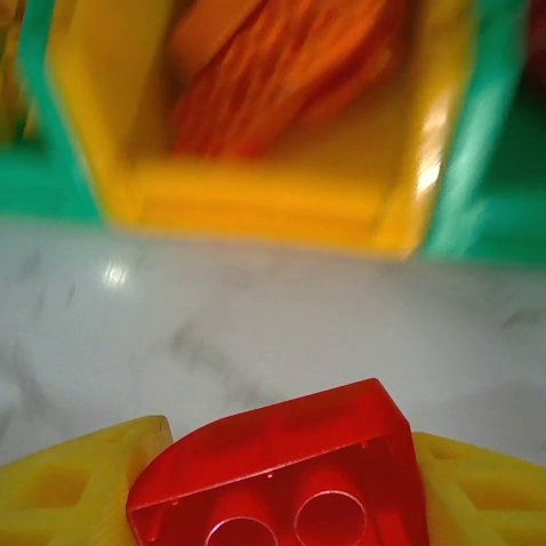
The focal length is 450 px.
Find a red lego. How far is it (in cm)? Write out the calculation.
Location: (312, 471)
Opposite edges: (153, 462), (416, 462)
Apparent size = 416 - 153 = 263 px
Actual size ~ 4.2 cm
Distance = focal length * actual size / apparent size = 450 * 4.2 / 263 = 7.2 cm
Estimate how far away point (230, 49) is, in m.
0.172
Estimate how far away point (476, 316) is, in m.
0.186
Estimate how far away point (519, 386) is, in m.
0.181
